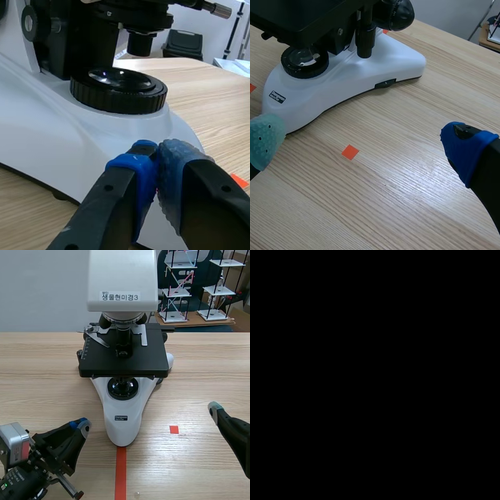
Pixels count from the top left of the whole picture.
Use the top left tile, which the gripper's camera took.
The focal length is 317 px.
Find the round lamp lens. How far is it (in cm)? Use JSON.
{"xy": [119, 86], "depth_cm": 19.1}
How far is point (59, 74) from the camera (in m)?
0.226
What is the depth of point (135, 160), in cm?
12.5
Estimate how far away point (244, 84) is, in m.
0.625
